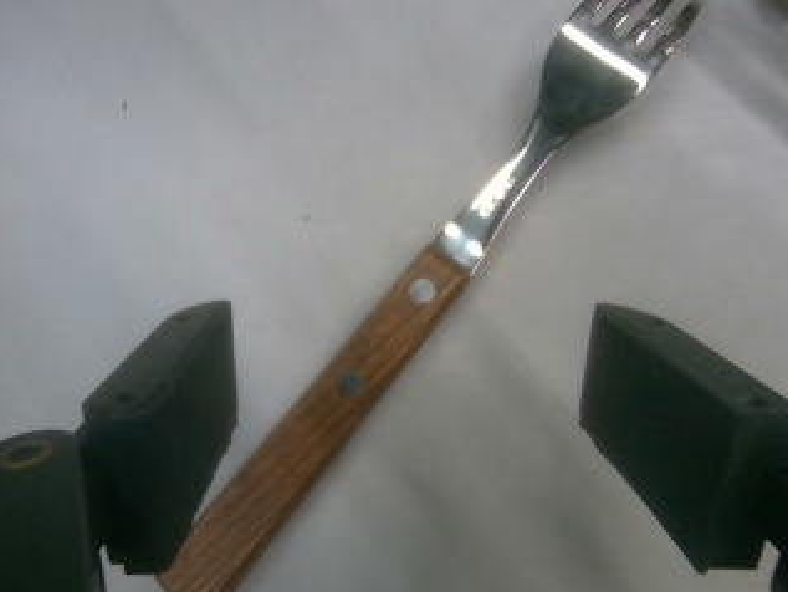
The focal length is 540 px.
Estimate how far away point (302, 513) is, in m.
0.13
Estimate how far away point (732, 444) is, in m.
0.06
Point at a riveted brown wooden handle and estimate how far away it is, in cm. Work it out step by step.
Position in the image: (242, 521)
Endpoints: (289, 411), (338, 449)
Apparent size = sqrt((338 - 289)^2 + (449 - 411)^2) = 62 px
Physical size: about 1.4 cm
Distance from the camera = focal length * physical size / apparent size = 540 * 1.4 / 62 = 12.2 cm
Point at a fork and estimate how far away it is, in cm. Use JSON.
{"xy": [615, 43], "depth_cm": 12.5}
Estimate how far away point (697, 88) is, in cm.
13.8
